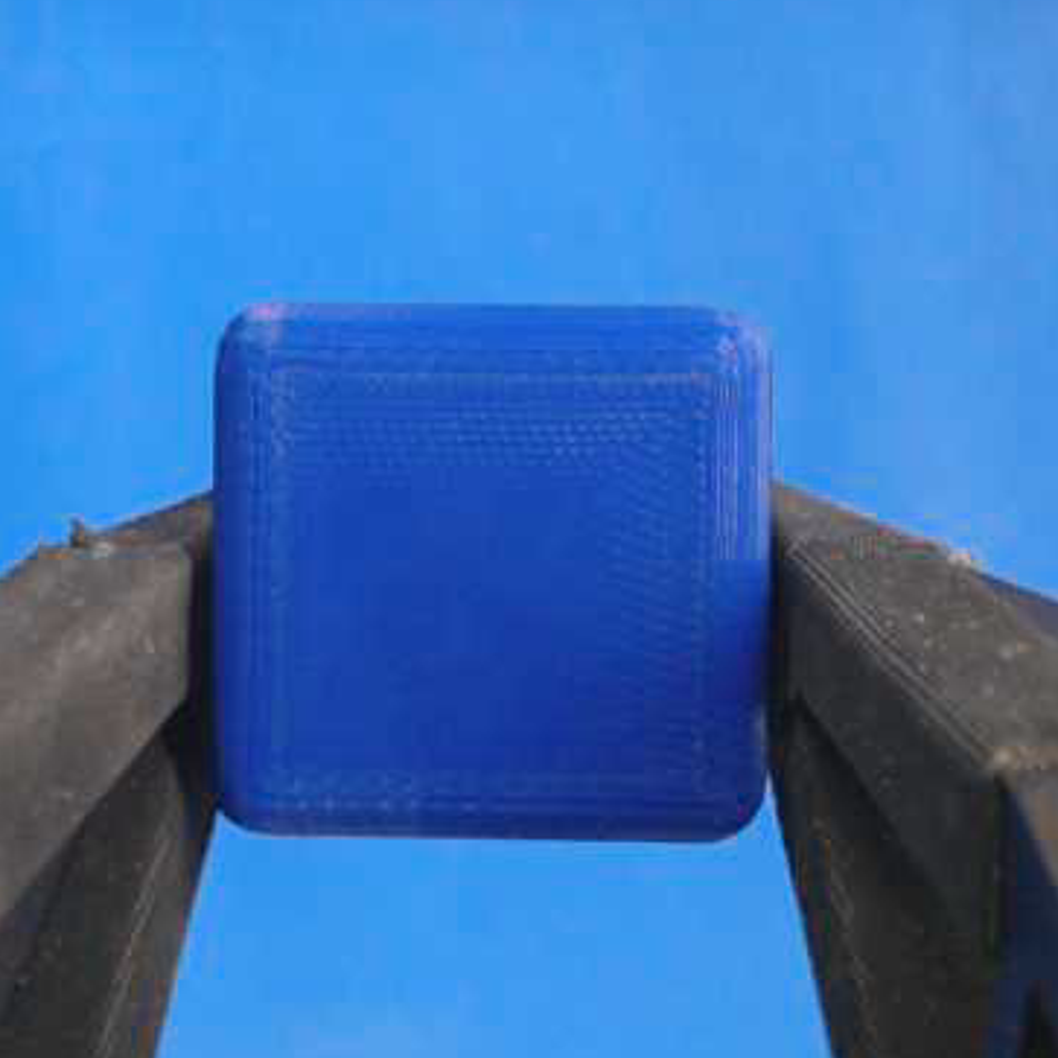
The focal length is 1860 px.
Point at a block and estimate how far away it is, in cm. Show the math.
Pixel: (494, 511)
Endpoints: (213, 568), (767, 576)
Size in pixels = sqrt((767 - 213)**2 + (576 - 568)**2) = 554 px
True size ~ 4.1 cm
Depth = focal length * true size / size in pixels = 1860 * 4.1 / 554 = 13.8 cm
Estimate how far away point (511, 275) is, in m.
0.378
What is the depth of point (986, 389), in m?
0.378
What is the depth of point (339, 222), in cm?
37.8
